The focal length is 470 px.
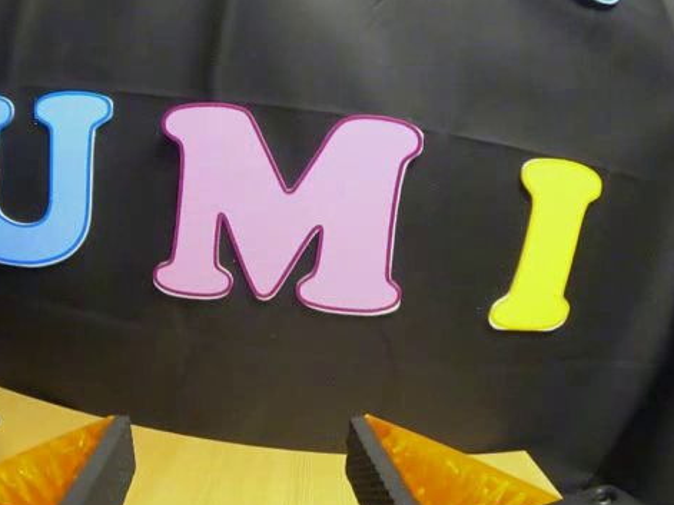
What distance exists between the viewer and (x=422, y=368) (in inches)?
28.67

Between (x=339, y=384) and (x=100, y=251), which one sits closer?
(x=100, y=251)

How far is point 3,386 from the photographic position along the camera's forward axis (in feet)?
2.328

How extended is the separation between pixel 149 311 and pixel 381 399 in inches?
16.39

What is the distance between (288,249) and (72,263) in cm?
34.8

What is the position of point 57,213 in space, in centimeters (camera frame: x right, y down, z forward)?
(-42.7, -6.5, 61.2)

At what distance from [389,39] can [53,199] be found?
600mm

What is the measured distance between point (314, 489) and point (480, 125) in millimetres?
691

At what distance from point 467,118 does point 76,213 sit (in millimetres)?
627

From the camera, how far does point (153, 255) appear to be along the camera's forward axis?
2.129ft

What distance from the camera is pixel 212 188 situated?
0.632 metres

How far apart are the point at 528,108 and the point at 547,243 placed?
0.247 metres

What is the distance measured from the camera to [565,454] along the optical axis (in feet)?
2.639

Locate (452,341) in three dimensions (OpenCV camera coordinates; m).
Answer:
(0.193, 0.162, 0.721)

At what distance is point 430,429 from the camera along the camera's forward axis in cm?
76.0

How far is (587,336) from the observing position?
2.455ft

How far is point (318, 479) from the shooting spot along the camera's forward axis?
68.0 cm

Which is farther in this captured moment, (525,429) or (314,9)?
(525,429)

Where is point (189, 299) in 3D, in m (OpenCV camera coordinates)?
(-0.222, 0.084, 0.670)

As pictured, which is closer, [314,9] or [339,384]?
[314,9]

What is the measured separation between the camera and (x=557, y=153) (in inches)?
26.97
